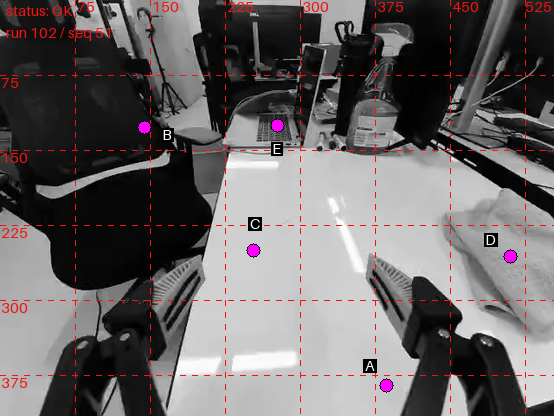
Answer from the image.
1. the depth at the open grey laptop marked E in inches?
26.9 inches
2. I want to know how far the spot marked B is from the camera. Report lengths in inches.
28.9 inches
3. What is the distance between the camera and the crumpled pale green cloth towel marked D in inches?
9.6 inches
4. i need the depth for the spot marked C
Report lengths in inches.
11.3 inches
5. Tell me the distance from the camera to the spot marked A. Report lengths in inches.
6.9 inches
